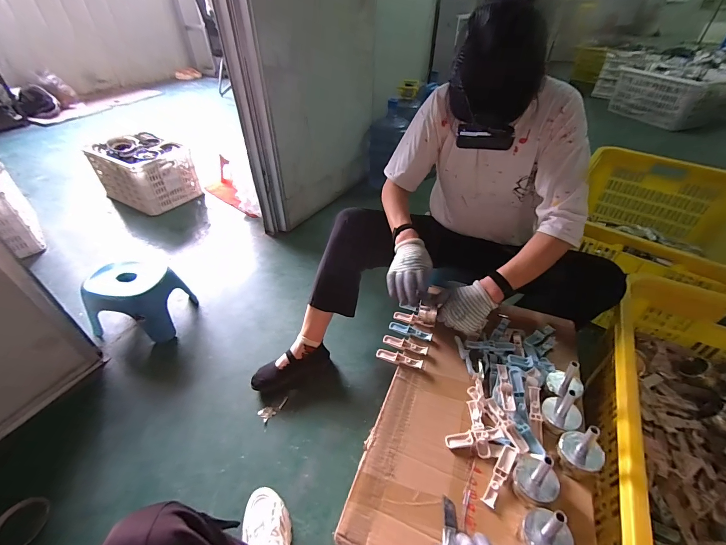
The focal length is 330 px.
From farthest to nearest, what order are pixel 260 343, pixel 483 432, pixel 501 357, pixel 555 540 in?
pixel 260 343, pixel 501 357, pixel 483 432, pixel 555 540

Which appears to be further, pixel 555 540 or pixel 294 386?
pixel 294 386

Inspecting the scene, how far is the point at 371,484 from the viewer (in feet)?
1.724

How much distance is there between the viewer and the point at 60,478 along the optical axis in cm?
79.3

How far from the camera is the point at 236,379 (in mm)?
1031

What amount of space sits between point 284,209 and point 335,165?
399mm

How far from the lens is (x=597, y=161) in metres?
1.563

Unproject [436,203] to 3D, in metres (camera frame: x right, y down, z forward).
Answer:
(0.237, -0.219, 1.051)

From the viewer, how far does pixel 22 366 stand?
80.5 centimetres

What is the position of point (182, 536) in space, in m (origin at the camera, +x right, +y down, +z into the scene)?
(-0.215, 0.314, 0.390)

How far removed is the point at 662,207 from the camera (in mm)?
1513

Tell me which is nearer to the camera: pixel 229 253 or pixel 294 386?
pixel 294 386

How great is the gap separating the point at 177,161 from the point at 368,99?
100.5 centimetres

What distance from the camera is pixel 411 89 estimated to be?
213.1 cm

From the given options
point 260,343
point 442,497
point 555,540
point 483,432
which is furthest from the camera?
point 260,343

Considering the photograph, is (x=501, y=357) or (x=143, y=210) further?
(x=143, y=210)

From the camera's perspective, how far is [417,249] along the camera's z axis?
0.740m

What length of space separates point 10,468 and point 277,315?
743 mm

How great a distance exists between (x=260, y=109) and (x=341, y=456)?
1.194 m

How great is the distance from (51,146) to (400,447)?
2.194 metres

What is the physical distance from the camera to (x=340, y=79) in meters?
1.509

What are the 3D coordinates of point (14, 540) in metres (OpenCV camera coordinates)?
(-0.750, 0.577, 0.706)

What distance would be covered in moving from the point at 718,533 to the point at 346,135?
1771mm
